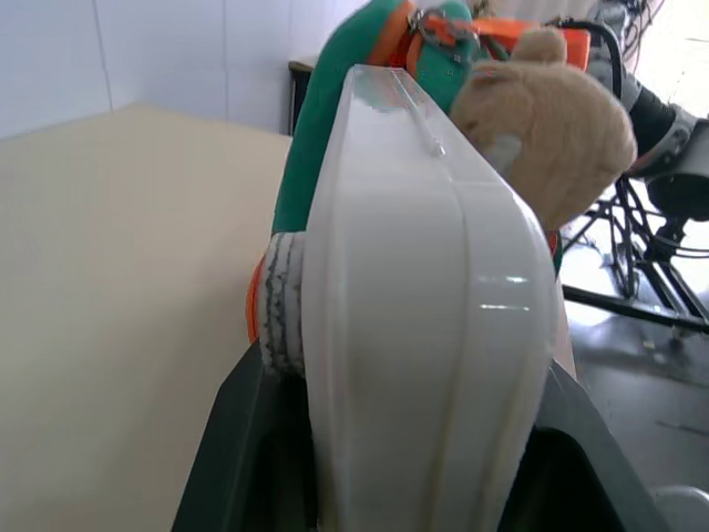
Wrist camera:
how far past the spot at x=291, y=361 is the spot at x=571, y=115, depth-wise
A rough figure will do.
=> around 8 cm
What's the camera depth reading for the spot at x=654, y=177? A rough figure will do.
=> around 35 cm
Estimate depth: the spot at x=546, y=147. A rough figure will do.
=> around 15 cm
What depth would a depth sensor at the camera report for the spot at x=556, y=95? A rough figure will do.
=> around 14 cm
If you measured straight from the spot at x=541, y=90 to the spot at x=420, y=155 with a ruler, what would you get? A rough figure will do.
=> around 10 cm
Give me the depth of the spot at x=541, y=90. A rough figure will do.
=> around 14 cm
